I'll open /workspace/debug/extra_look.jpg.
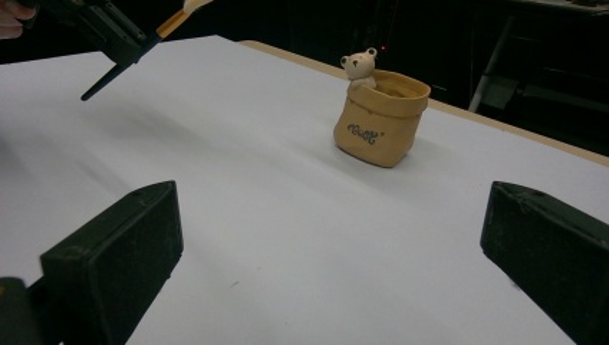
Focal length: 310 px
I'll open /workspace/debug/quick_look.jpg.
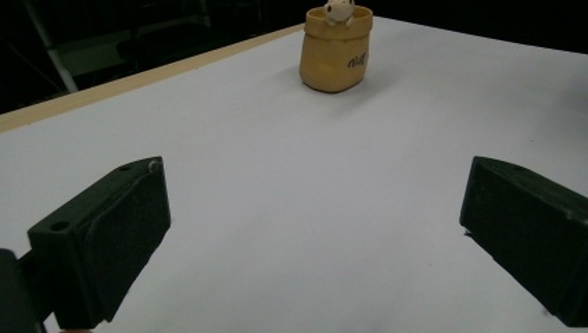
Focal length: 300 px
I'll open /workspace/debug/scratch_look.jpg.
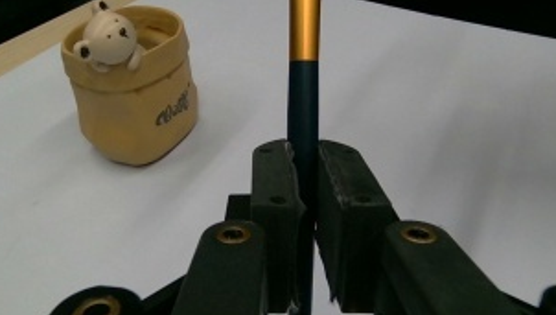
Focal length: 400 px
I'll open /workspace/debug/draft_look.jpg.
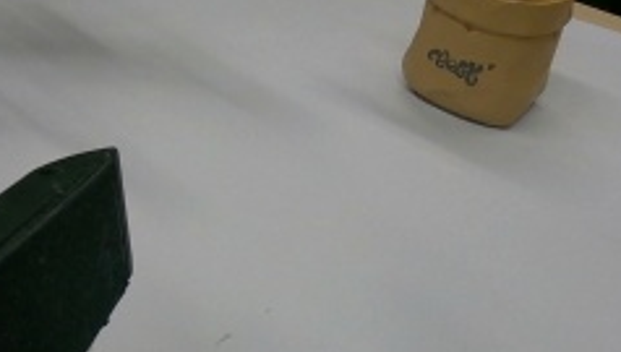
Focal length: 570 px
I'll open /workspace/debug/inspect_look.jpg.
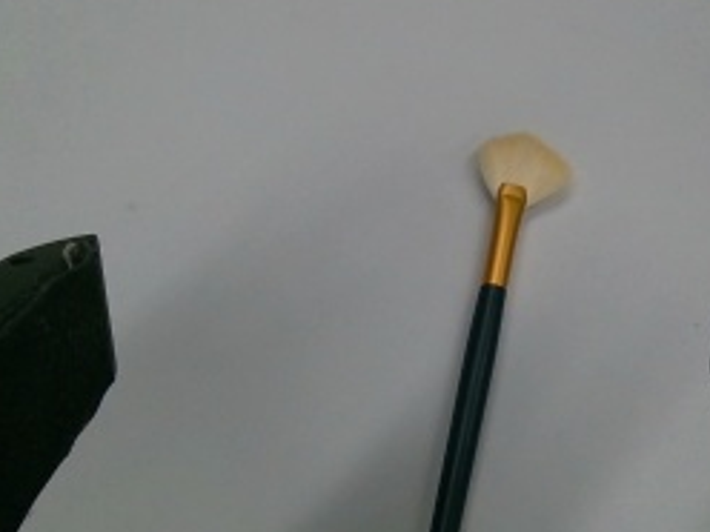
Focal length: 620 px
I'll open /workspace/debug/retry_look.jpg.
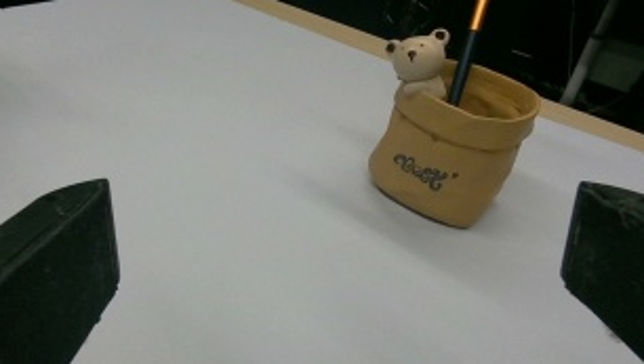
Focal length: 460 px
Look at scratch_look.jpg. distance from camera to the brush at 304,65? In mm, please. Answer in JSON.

{"estimate_mm": 88}

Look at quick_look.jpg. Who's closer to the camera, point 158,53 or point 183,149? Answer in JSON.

{"estimate": "point 183,149"}

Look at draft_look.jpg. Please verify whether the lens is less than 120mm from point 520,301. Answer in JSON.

{"estimate": false}

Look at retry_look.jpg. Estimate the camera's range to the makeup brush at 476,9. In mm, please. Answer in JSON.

{"estimate_mm": 277}

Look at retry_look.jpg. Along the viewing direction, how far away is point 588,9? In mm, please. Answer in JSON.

{"estimate_mm": 1561}

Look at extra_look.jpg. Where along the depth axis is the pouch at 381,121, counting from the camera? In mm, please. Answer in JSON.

{"estimate_mm": 292}

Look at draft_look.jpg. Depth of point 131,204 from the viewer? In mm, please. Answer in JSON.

{"estimate_mm": 259}

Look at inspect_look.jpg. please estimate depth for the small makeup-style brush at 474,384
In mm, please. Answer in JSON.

{"estimate_mm": 158}

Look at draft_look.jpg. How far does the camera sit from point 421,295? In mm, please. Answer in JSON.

{"estimate_mm": 225}

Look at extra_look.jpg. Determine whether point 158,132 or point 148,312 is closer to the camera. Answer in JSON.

{"estimate": "point 148,312"}

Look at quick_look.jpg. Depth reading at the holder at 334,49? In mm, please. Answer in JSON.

{"estimate_mm": 318}

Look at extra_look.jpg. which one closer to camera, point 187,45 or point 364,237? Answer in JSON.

{"estimate": "point 364,237"}

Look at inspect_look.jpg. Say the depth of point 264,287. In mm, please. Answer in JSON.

{"estimate_mm": 178}

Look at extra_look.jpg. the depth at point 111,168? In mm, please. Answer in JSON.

{"estimate_mm": 285}

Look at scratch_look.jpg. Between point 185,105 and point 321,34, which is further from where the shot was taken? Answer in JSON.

{"estimate": "point 321,34"}

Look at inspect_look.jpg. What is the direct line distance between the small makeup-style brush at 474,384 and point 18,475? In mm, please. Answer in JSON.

{"estimate_mm": 112}

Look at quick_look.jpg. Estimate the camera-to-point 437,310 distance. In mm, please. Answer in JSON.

{"estimate_mm": 158}

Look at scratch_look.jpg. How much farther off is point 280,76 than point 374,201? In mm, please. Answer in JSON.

{"estimate_mm": 278}

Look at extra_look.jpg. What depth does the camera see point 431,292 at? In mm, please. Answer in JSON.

{"estimate_mm": 207}

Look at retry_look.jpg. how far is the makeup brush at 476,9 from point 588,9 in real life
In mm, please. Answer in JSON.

{"estimate_mm": 1587}

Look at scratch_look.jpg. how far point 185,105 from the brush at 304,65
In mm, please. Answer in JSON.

{"estimate_mm": 200}

